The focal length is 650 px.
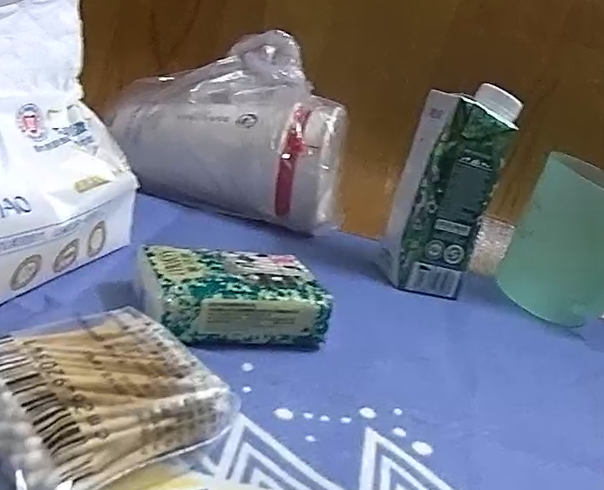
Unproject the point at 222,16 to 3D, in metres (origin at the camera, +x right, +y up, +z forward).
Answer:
(-0.065, 0.182, 0.490)

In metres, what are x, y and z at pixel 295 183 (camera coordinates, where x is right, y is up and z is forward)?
(-0.005, 0.038, 0.401)

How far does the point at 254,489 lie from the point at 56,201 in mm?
147

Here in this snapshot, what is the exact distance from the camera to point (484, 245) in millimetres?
454

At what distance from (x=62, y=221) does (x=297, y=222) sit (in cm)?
18.3

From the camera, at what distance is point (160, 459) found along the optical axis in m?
0.183

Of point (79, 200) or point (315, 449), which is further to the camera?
point (79, 200)

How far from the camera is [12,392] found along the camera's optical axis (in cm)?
16.3

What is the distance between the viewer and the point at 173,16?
0.498 meters

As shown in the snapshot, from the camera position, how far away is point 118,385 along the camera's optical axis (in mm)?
176

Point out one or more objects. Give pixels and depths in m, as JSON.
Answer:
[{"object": "green carton", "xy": [448, 191], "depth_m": 0.360}, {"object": "blue patterned tablecloth", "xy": [413, 395], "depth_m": 0.252}, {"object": "small green pocket-tissue pack", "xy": [234, 295], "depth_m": 0.249}, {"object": "teal mug", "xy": [570, 238], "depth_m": 0.378}]

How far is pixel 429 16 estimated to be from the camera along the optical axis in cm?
46.3

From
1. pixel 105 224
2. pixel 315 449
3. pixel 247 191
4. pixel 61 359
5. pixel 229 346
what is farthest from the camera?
pixel 247 191

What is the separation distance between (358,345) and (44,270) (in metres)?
0.141

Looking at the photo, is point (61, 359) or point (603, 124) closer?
point (61, 359)

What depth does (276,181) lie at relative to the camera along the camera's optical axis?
0.400m

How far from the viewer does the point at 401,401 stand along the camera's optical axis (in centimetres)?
24.5
